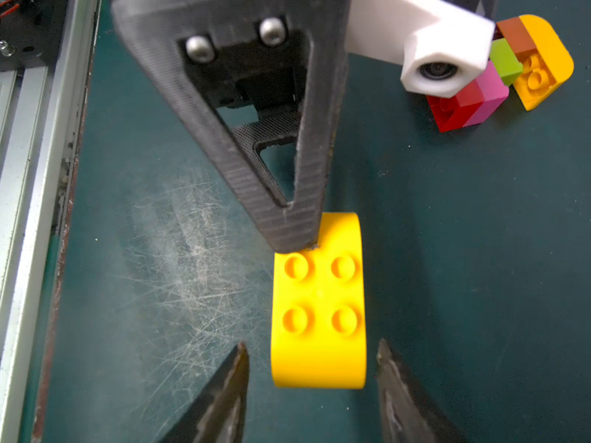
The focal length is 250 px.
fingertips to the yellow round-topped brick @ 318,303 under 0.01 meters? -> no
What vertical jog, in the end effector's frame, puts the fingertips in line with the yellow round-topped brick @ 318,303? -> 0.021 meters up
